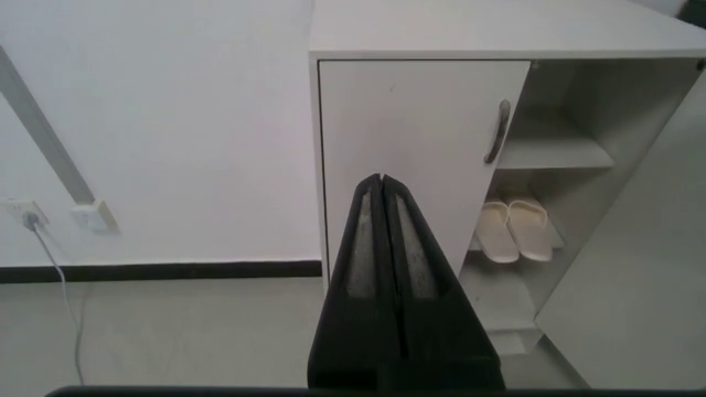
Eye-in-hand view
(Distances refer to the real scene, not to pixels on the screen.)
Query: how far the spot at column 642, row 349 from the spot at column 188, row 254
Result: Roughly 106.0 centimeters.
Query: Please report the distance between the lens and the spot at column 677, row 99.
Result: 49.6 centimeters or so.
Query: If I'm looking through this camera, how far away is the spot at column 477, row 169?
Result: The camera is 51.1 centimeters from the spot at column 477, row 169.
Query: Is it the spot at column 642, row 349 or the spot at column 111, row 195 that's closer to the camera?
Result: That's the spot at column 642, row 349.
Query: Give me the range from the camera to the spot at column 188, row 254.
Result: Close to 102.2 centimeters.
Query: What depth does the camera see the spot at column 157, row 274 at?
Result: The depth is 106.0 centimeters.
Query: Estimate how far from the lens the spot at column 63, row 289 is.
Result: I'd say 105.6 centimeters.
